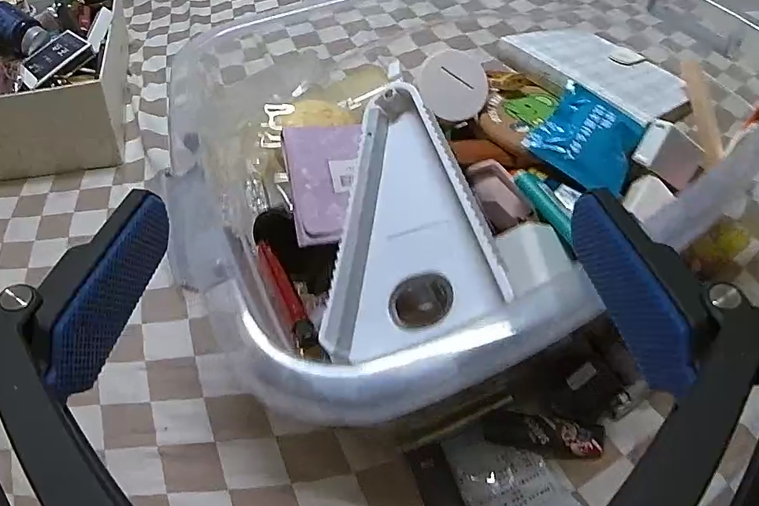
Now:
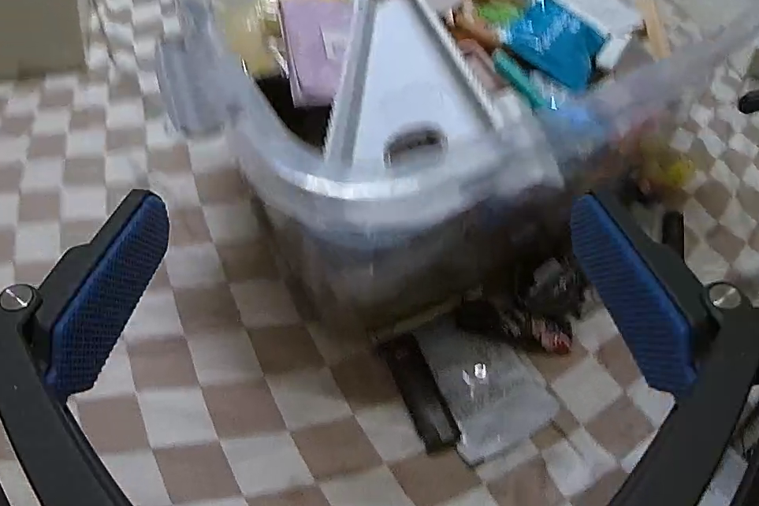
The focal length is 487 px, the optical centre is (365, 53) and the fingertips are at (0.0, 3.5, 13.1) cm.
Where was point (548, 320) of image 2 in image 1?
[579, 426]
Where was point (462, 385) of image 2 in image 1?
[485, 492]
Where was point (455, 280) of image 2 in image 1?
[483, 394]
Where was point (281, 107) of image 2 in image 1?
[286, 252]
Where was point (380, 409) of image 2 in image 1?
out of view
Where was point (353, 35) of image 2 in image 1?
[359, 172]
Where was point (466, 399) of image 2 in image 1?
out of view
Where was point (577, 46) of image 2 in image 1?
[611, 144]
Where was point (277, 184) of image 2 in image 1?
[268, 376]
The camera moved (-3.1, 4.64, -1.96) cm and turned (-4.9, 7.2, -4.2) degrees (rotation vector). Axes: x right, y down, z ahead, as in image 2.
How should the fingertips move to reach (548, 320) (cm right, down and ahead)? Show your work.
Same point in image 1: (579, 426)
Lens distortion: too large to triangulate
Depth ≈ 26.7 cm
Right of the camera ≈ 12.0 cm
Down from the camera ≈ 17.4 cm
From the fingertips = (right, down, depth) - fingertips = (12.0, 17.4, 26.7) - (0.0, 3.5, 13.1) = (12.0, 13.9, 13.6) cm
Would the fingertips close on that exact spot? no
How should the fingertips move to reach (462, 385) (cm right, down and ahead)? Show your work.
Same point in image 1: (485, 492)
Lens distortion: too large to triangulate
Depth ≈ 23.9 cm
Right of the camera ≈ 5.8 cm
Down from the camera ≈ 20.0 cm
From the fingertips = (right, down, depth) - fingertips = (5.8, 20.0, 23.9) - (0.0, 3.5, 13.1) = (5.8, 16.5, 10.8) cm
Would the fingertips close on that exact spot? no
